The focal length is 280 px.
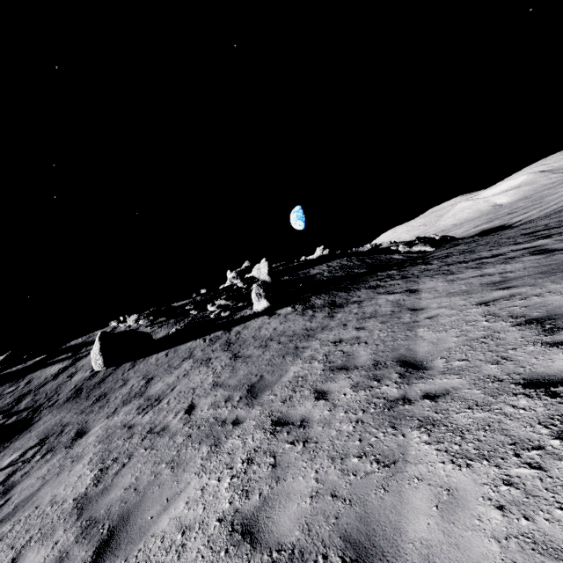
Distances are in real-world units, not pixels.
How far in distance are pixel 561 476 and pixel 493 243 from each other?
62.5 feet

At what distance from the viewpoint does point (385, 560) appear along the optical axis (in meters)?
2.35

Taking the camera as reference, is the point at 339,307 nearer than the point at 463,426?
No

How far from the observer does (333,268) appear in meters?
29.9

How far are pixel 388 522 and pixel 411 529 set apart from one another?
226 mm

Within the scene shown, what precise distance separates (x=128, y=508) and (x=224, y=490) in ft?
6.50

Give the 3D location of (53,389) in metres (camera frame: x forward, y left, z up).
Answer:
(14.16, 11.49, -5.42)

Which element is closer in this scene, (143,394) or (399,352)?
(399,352)

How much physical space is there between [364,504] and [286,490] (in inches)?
43.2

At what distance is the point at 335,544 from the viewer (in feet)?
8.73

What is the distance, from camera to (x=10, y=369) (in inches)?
809

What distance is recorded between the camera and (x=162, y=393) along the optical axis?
33.3 ft

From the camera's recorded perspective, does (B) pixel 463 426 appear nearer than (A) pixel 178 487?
Yes

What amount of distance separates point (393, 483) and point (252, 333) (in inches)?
454

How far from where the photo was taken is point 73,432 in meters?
9.56

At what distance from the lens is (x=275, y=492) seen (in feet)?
12.0

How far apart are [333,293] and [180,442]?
13407 mm

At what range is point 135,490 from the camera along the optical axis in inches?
204

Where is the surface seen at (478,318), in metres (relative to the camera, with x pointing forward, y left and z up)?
(6.29, -4.41, -0.84)

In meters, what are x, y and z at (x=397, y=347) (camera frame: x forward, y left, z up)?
(6.79, -2.79, -1.58)

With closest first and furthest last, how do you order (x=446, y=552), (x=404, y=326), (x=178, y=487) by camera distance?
(x=446, y=552)
(x=178, y=487)
(x=404, y=326)

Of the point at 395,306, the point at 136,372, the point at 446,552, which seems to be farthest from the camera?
the point at 136,372

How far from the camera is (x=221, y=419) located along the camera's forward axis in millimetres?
6734
